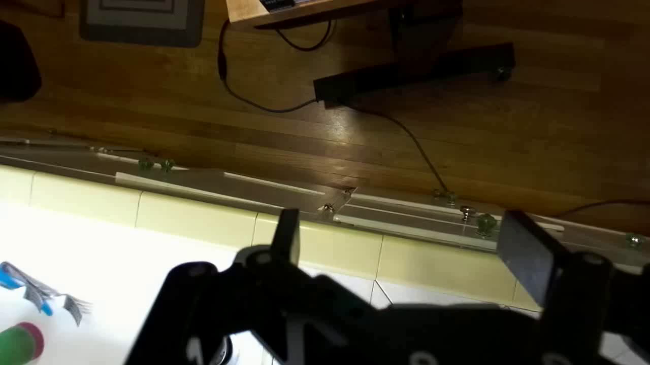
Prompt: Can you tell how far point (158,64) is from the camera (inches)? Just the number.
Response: 55.9

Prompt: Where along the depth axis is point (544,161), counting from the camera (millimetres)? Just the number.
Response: 1224

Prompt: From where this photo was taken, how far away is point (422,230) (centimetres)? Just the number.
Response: 46.4

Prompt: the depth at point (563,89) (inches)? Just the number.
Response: 47.2

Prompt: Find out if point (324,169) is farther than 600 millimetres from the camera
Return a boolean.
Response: True

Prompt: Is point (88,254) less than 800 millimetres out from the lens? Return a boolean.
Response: True

